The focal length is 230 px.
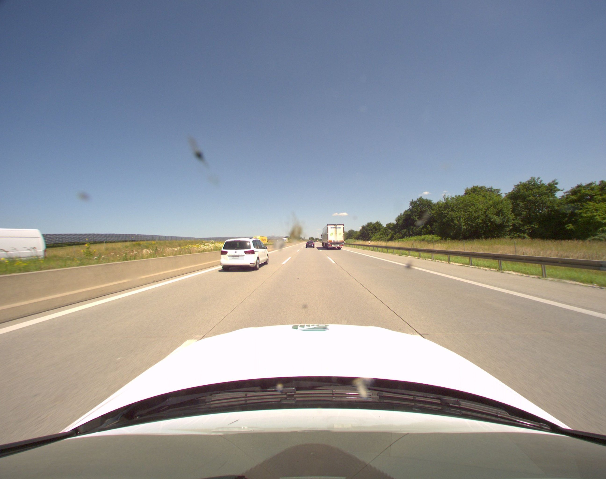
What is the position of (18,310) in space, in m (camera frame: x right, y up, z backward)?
(-6.00, -1.47, -4.70)

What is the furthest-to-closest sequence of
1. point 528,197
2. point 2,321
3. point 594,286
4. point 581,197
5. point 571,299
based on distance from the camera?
point 528,197
point 581,197
point 594,286
point 571,299
point 2,321

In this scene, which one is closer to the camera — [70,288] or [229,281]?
[70,288]

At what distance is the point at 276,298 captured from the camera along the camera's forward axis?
5.86 metres

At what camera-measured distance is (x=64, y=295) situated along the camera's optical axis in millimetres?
5576

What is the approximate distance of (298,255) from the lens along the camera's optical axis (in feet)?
73.4

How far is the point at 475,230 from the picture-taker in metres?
36.0

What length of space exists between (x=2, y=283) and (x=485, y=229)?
4215cm

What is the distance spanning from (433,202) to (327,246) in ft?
141

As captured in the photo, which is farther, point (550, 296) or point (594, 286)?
point (594, 286)

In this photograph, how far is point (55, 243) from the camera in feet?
41.1

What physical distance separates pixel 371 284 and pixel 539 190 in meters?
40.6

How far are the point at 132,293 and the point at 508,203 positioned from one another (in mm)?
42764

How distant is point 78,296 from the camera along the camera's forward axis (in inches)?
232

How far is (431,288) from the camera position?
6.84 m

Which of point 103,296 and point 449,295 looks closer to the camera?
point 449,295

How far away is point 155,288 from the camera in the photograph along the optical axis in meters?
7.35

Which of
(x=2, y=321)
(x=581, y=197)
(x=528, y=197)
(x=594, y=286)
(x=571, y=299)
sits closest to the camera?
(x=2, y=321)

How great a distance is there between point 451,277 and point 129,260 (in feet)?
39.5

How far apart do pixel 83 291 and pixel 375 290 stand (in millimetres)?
8018

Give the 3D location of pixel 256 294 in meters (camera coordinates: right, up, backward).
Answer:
(-1.43, -1.58, -6.43)

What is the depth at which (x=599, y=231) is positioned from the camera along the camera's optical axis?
25.9 meters

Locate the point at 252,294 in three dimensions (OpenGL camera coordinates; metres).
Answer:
(-1.55, -1.58, -6.42)
